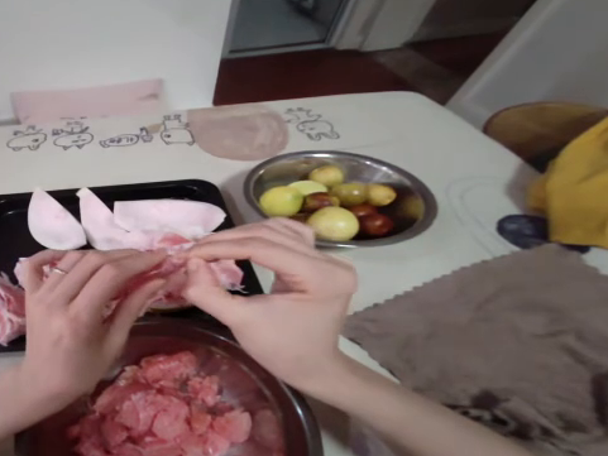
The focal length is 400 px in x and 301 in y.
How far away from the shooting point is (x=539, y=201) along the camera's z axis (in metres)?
0.69

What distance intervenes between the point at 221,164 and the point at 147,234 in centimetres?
24.8

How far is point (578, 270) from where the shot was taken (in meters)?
0.62

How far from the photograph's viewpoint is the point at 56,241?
41.1cm

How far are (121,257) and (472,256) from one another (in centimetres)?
46.1

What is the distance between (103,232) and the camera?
44.4cm

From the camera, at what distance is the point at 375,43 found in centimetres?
274.4

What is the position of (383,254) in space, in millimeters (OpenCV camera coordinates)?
(81, 42, 566)

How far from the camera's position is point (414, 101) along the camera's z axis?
86.2 cm

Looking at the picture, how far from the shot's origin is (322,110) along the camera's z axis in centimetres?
79.4

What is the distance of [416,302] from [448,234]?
5.51 inches

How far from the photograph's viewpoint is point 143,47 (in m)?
0.97

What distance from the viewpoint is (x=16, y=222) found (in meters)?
0.42

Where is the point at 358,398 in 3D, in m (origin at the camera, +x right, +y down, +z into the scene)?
(0.027, 0.126, 0.259)

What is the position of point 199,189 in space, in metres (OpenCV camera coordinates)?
(-0.123, -0.069, 0.524)
